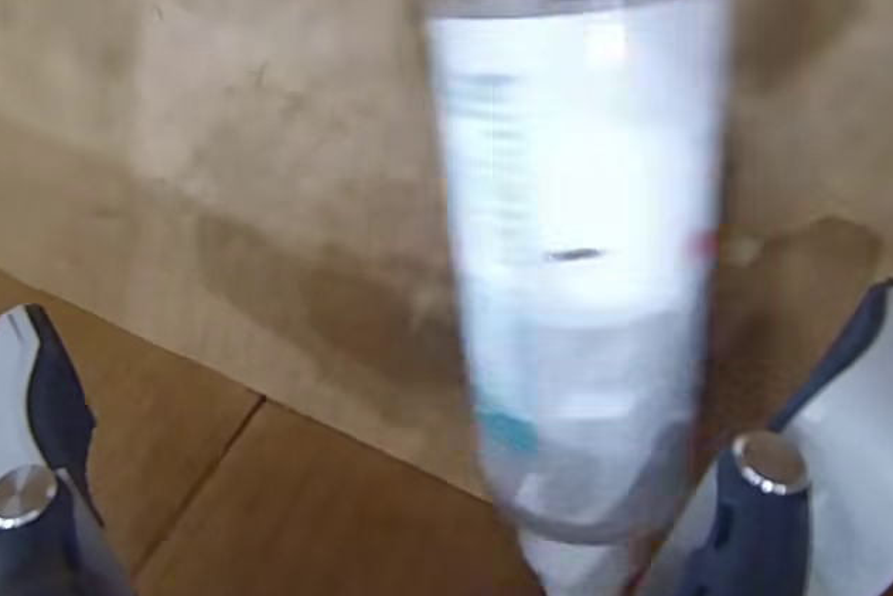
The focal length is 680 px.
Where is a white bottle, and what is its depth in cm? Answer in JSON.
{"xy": [582, 75], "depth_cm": 8.4}
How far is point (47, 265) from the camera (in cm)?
17.6
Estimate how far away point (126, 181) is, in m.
0.156
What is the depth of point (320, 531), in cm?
15.5
